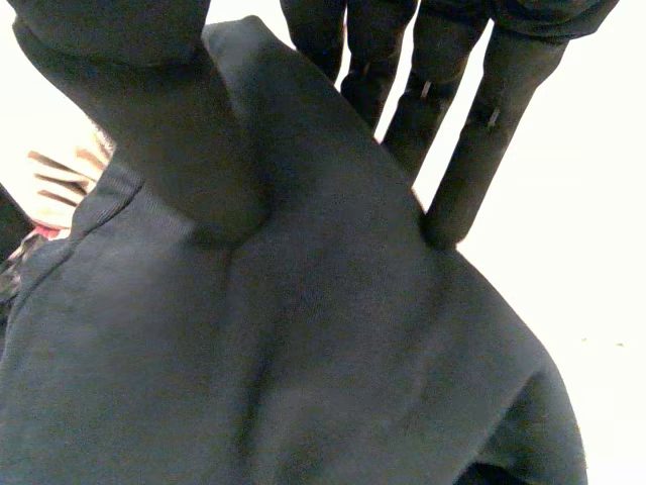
Prompt: Find the depth of the surface at (526, 274).
Response: It's roughly 0.599 meters from the lens.

Prompt: Is the surface at (636, 278) less than 0.84 meters away from where the picture was taken? Return a boolean.
Response: true

Prompt: From where this photo was taken, how far away is the surface at (596, 285)?
Response: The surface at (596, 285) sits about 0.541 meters away.

Prompt: the depth at the surface at (616, 243)?
Response: The camera is 0.531 meters from the surface at (616, 243).

Prompt: Please tell me the depth of the surface at (545, 225) as seen from the camera.
Response: Approximately 0.587 meters.

Prompt: Give me the range from the camera to the surface at (645, 107).
Response: 0.520 meters from the camera.

Prompt: Depth of the surface at (515, 190) from the viewer?
Response: 0.614 meters from the camera.

